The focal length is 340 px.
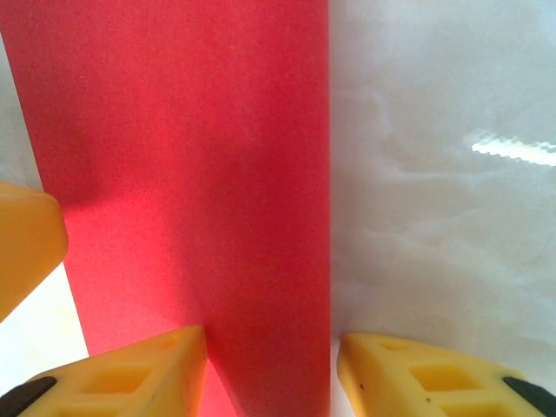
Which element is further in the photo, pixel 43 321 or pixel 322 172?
pixel 43 321

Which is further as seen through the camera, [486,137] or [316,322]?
[316,322]

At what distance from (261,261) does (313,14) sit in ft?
0.17

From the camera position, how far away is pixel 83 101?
82 millimetres

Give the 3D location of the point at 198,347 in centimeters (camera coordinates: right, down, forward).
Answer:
(-2.0, 3.5, 8.7)

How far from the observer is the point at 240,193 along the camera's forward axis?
0.08m

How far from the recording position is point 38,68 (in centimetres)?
8.2

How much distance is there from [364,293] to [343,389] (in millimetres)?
30

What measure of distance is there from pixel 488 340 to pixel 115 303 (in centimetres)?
9.9

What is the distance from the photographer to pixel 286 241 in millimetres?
79

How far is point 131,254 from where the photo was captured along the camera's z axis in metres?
0.09

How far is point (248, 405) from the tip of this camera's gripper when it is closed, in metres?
0.02

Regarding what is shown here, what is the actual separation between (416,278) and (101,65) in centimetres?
8.6

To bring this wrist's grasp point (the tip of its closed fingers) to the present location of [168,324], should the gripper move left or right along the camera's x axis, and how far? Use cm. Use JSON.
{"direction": "left", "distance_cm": 3.2}

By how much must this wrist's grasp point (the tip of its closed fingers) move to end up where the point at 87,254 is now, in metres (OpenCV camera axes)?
(-0.056, -0.023, 0.005)

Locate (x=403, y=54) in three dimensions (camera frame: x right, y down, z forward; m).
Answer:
(0.023, -0.028, 0.061)

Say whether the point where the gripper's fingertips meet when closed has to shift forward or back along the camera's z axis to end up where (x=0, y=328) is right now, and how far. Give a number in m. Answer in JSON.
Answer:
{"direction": "forward", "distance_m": 0.030}

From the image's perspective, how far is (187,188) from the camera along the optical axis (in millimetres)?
82

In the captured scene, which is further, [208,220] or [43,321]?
[43,321]

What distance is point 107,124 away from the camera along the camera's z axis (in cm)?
8.2

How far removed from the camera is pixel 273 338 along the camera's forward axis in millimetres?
88

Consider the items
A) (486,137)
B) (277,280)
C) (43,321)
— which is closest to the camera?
(486,137)

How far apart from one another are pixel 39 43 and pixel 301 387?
10.8cm

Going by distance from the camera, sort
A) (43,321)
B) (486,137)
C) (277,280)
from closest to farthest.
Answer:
(486,137)
(277,280)
(43,321)

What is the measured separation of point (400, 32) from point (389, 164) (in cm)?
2.4

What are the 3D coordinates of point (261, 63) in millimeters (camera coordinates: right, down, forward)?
(-3, -29, 68)

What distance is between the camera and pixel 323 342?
85mm
